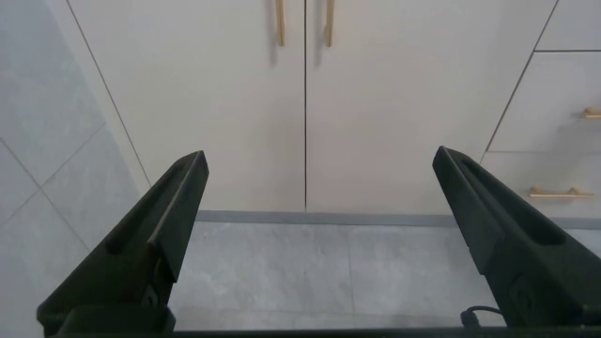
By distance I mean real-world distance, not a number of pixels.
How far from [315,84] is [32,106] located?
1.664 feet

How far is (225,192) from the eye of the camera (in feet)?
2.785

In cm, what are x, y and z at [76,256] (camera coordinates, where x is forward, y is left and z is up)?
(62.4, 46.2, -17.5)

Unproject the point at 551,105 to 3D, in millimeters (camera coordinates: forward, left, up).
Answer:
(646, -543, 144)

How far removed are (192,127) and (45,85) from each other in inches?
10.65

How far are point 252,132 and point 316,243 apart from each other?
43.0cm

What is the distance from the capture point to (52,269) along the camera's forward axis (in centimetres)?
56.6

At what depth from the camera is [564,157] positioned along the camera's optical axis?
2.431 ft

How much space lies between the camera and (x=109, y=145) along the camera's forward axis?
71.6 cm

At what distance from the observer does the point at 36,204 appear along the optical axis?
52.8 cm

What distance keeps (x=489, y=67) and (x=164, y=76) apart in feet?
2.131

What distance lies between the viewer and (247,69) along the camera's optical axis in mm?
611

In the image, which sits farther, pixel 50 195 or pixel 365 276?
pixel 365 276

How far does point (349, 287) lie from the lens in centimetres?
84.4

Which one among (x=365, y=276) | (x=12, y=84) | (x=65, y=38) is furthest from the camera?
(x=365, y=276)

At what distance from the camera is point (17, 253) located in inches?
19.64

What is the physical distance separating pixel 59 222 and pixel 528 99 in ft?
3.214

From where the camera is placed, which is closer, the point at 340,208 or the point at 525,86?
the point at 525,86

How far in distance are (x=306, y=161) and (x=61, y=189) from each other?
517mm

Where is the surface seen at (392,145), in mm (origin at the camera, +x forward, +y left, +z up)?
(723, -222, 65)

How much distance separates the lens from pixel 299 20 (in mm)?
546

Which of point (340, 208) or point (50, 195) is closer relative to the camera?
point (50, 195)

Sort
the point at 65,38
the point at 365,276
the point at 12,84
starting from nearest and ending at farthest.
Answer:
1. the point at 12,84
2. the point at 65,38
3. the point at 365,276
